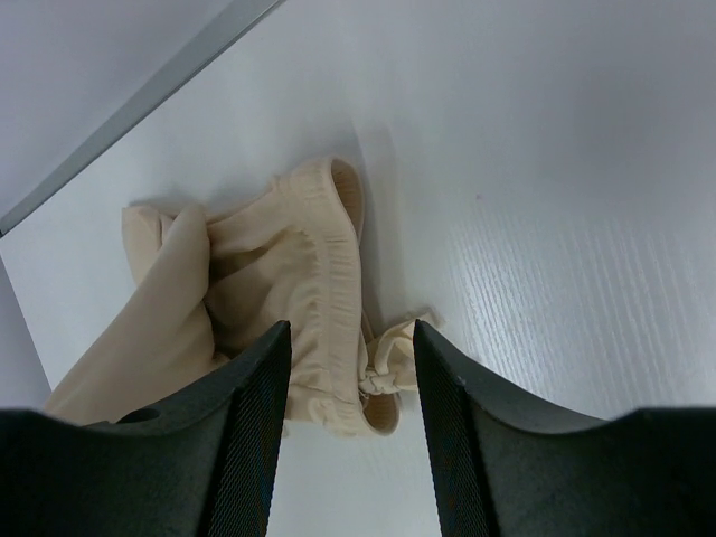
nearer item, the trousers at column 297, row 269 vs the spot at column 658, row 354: the spot at column 658, row 354
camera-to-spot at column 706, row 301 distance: 18.6 cm
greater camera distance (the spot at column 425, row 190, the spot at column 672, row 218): the spot at column 425, row 190
